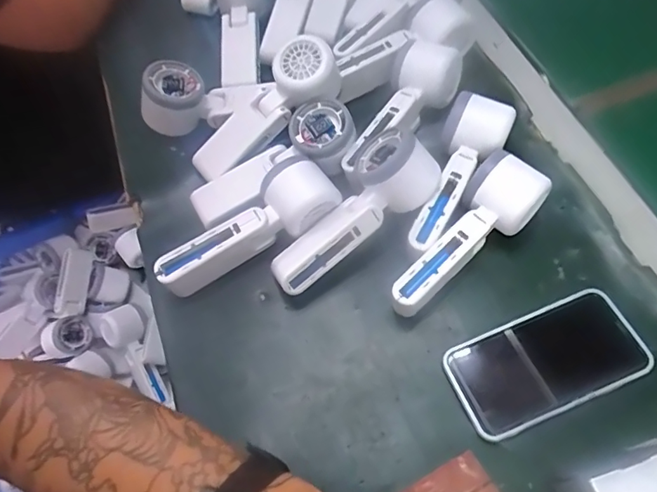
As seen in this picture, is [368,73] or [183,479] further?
[368,73]

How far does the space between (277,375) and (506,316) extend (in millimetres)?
192

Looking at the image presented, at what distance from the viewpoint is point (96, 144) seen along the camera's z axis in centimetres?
58.6

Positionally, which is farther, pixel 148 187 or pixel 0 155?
pixel 0 155

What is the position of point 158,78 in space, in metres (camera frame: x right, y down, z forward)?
(-0.160, -0.158, 0.467)

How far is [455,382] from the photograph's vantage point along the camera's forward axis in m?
0.388

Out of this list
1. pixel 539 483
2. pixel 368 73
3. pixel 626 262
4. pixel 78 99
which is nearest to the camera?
pixel 539 483

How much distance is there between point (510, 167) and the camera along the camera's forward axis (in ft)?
1.324

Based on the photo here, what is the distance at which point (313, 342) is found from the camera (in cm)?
41.3

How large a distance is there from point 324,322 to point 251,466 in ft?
0.478

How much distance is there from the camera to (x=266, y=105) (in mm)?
456

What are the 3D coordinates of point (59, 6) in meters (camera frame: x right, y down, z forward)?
(-0.301, -0.268, 0.555)

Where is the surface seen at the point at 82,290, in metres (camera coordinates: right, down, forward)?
(-0.370, 0.066, 0.746)

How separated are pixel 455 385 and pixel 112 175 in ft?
1.740

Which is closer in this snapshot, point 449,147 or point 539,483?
point 539,483

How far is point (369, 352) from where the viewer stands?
0.407 metres

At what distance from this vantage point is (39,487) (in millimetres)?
309

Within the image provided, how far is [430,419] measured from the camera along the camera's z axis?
379 millimetres

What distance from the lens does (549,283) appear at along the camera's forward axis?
420 mm

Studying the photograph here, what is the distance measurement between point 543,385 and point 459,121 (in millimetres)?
229

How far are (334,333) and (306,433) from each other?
3.21 inches

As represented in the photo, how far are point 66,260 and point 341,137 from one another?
51.5 centimetres

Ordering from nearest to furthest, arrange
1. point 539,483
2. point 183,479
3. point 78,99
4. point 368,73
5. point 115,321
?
point 183,479 < point 539,483 < point 368,73 < point 78,99 < point 115,321
